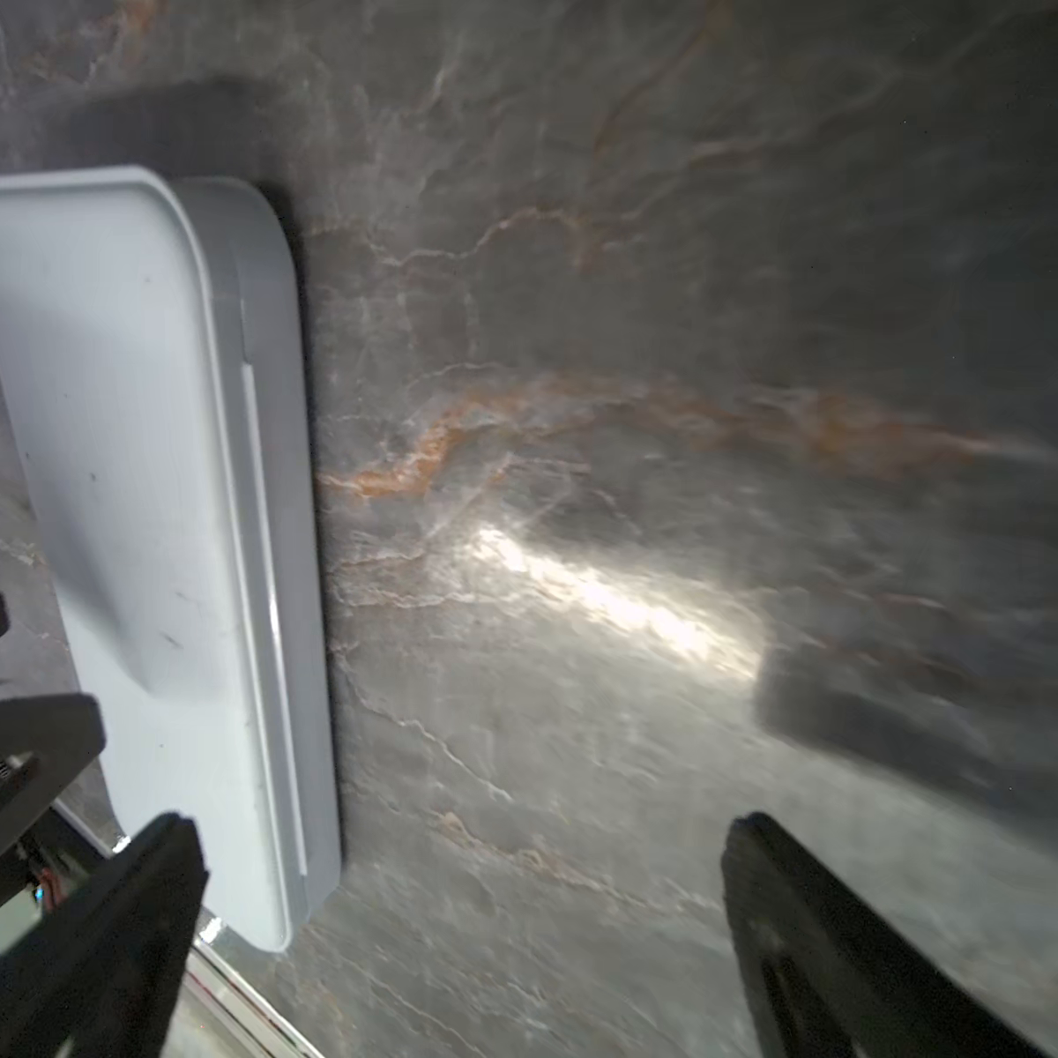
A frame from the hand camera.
**What would a ruler say the pencil case is, lengthwise in centimeters?**
18

